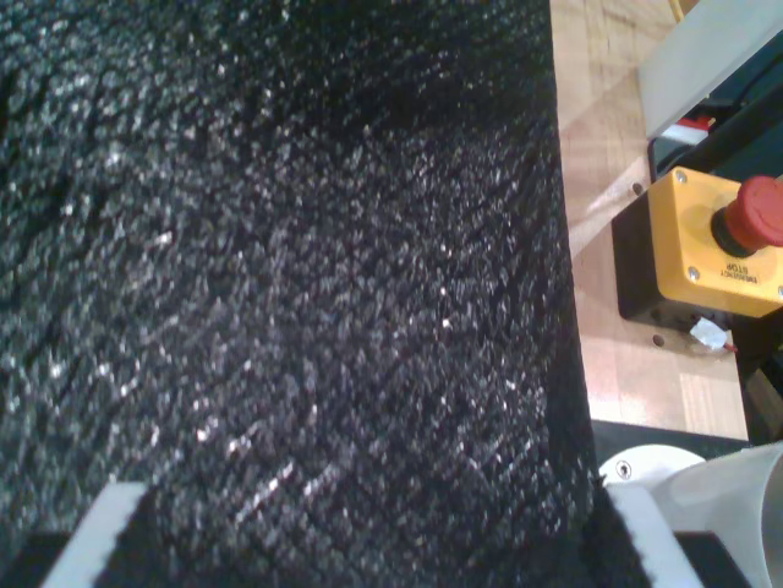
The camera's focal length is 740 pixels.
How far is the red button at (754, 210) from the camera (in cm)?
36.5
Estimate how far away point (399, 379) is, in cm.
25.9
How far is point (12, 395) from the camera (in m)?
0.22
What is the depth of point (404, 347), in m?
0.27
